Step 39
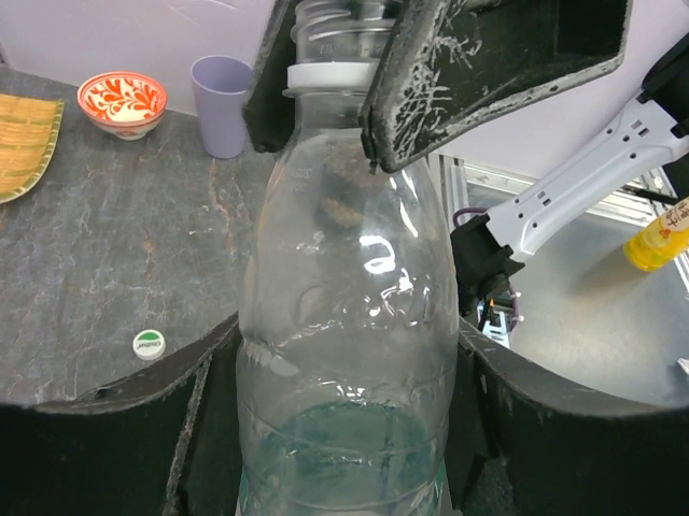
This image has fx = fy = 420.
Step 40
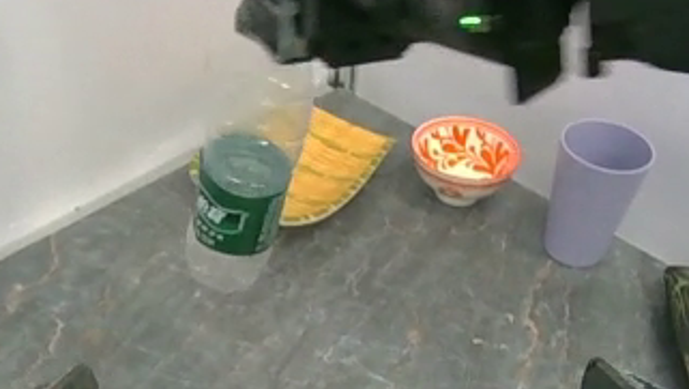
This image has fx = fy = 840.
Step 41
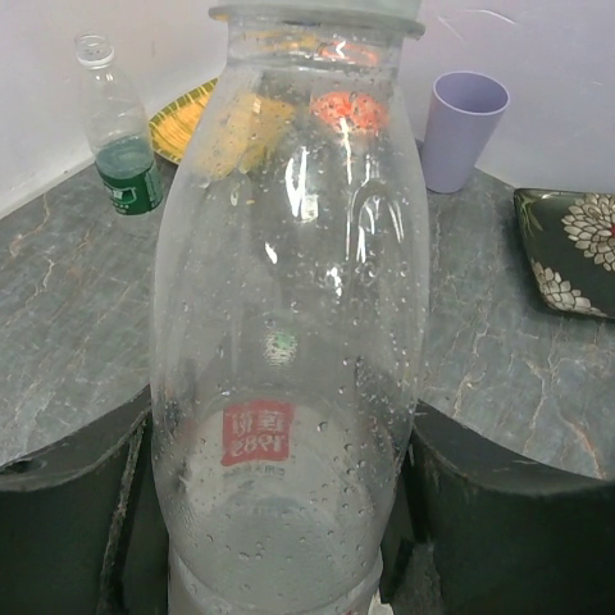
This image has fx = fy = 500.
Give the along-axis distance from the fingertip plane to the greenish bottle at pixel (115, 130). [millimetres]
355 mm
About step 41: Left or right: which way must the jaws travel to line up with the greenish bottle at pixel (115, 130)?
Left
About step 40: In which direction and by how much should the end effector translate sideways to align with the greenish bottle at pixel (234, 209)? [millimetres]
Left 73 mm
